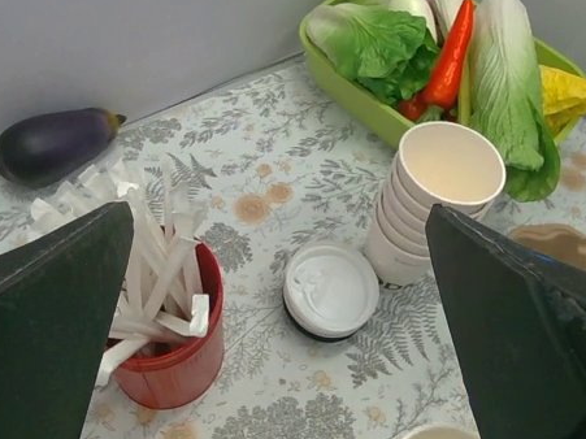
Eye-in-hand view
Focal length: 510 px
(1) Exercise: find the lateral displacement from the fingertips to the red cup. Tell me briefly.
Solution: About 8.9 cm left.
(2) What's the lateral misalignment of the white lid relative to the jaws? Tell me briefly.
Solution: For the white lid: 4.6 cm right.
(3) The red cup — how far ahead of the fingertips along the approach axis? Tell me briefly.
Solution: 3.3 cm along the approach axis.
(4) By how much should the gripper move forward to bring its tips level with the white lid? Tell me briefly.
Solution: That'd be 14.5 cm.
